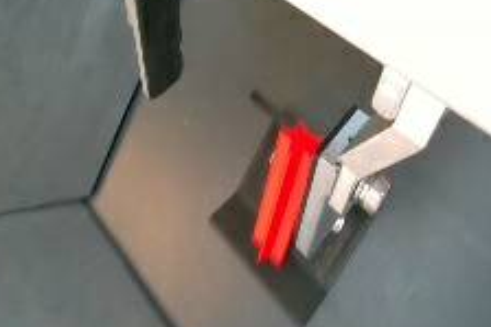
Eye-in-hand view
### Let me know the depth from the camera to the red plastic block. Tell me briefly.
Around 28.9cm.

